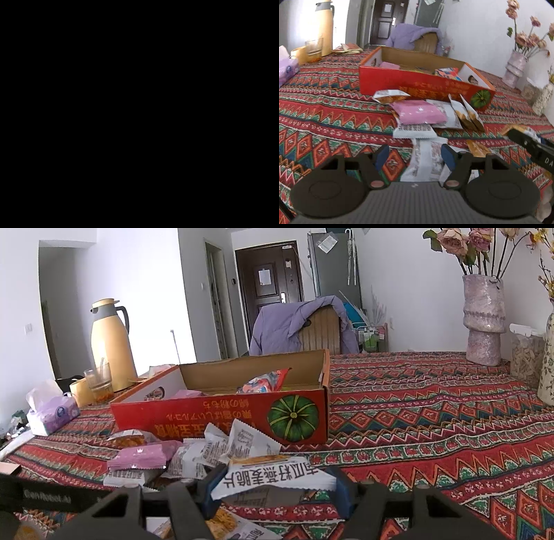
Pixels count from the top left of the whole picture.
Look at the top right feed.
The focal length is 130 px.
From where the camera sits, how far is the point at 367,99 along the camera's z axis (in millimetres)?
258

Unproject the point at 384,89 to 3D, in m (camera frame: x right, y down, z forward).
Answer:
(-0.064, -0.054, 0.259)

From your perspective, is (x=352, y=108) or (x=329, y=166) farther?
(x=352, y=108)

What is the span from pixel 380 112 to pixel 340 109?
8.2 cm

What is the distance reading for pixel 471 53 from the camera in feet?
4.197

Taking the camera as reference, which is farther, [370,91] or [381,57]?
[381,57]

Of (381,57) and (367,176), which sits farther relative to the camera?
(381,57)

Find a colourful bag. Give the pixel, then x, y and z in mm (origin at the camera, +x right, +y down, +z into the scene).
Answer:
[446, 71], at (90, -123, 345)

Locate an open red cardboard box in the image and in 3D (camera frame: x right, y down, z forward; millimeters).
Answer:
(385, 81), at (-59, -68, 247)

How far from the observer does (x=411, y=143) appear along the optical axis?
0.194 m

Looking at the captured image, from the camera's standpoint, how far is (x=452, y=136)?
22.3cm

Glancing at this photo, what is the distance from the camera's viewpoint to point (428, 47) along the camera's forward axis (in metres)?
1.102

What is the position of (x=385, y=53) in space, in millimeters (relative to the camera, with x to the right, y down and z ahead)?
(-104, -220, 411)

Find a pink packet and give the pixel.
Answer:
[390, 65]

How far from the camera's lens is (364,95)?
0.874 ft

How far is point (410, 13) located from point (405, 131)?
188.01 inches

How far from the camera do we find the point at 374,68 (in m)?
0.227

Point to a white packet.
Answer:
(425,160)

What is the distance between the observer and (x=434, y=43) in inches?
42.73

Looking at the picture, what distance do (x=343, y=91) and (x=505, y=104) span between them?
1.745ft

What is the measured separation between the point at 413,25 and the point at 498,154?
49.68 inches
